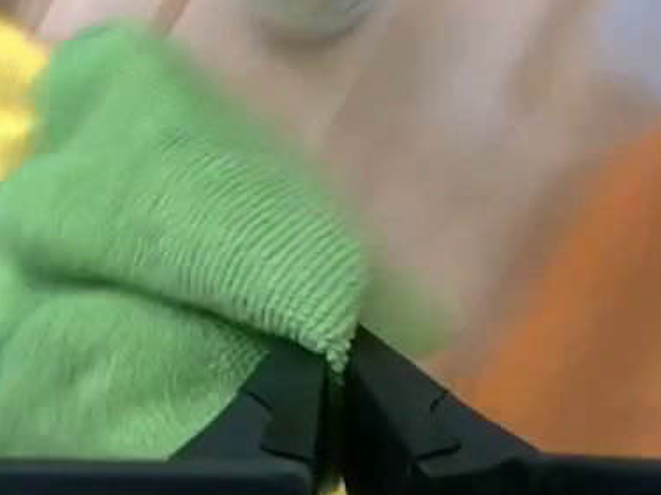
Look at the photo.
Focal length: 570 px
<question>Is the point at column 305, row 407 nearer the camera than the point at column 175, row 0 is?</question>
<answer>yes</answer>
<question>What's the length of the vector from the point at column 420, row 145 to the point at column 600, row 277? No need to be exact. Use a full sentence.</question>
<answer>distance from the point at column 420, row 145 to the point at column 600, row 277 is roughly 97 mm</answer>
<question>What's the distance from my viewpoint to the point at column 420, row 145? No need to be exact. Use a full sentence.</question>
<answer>Relative to the camera, the point at column 420, row 145 sits at a depth of 277 mm.</answer>
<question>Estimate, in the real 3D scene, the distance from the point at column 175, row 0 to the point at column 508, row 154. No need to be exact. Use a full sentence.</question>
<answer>As the crow flies, the point at column 175, row 0 to the point at column 508, row 154 is 177 mm.</answer>
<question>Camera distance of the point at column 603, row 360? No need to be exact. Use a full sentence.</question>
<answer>The distance between the camera and the point at column 603, row 360 comes out to 244 mm.</answer>
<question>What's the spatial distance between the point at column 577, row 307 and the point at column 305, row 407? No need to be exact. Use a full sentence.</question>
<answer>The point at column 577, row 307 and the point at column 305, row 407 are 210 mm apart.</answer>
